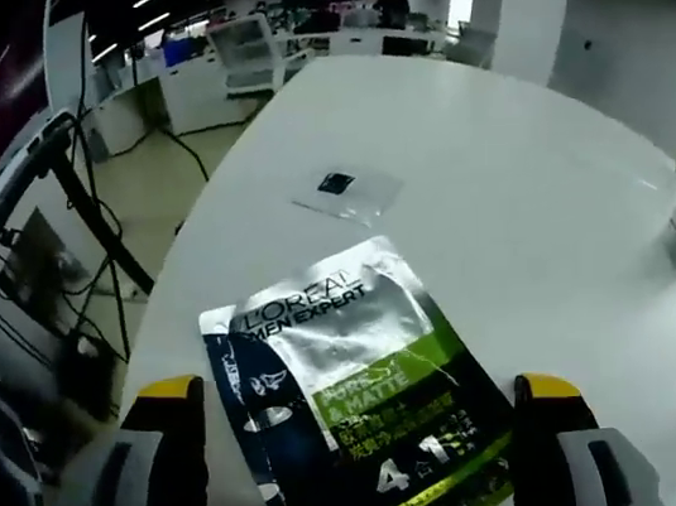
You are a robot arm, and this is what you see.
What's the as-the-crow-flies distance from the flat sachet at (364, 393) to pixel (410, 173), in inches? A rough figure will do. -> 7 inches
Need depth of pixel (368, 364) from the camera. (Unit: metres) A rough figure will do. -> 0.12 metres
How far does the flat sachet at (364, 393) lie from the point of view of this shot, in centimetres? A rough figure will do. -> 11 centimetres
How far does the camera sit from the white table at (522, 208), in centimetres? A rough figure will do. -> 19 centimetres
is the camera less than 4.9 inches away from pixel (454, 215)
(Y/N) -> N
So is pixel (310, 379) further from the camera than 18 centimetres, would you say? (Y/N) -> N
